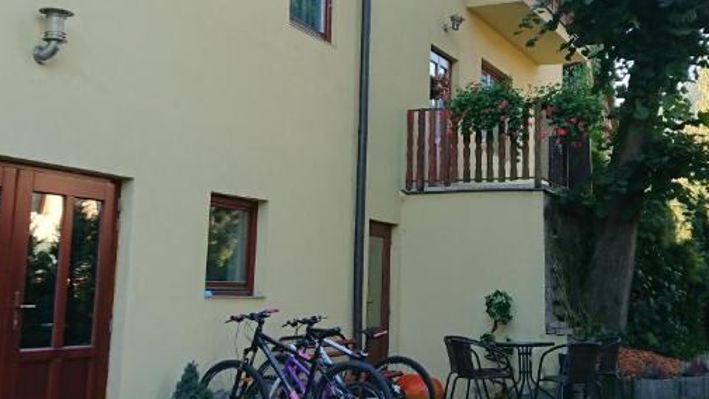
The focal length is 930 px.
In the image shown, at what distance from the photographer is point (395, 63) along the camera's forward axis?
11036 millimetres

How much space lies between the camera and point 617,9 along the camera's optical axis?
1099 centimetres

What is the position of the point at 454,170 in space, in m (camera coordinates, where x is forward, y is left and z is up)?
(10.87, -1.18, 0.34)

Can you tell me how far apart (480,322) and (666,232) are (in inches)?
187

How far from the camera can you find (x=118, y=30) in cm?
690

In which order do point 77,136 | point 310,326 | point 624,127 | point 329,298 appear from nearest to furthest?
point 77,136, point 310,326, point 329,298, point 624,127

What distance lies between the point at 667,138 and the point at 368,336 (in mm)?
4594

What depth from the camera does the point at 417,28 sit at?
1165 cm

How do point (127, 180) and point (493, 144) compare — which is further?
point (493, 144)

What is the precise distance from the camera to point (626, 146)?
453 inches

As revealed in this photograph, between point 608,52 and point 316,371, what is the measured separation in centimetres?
625

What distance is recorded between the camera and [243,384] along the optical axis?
772 cm

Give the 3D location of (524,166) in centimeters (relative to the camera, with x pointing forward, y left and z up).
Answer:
(1041, -194, 38)

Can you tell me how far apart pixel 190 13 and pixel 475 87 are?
430cm

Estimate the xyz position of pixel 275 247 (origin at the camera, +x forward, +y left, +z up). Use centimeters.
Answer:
(875, 72, -45)

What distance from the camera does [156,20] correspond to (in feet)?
23.8

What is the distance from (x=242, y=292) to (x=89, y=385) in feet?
6.21

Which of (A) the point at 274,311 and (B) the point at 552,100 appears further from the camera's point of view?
(B) the point at 552,100

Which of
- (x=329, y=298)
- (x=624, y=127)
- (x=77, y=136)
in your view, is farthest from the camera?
(x=624, y=127)

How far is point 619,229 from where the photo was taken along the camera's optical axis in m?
11.6

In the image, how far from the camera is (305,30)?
30.5 ft

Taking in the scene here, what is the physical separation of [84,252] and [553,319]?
5580 millimetres

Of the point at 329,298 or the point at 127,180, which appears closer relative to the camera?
the point at 127,180
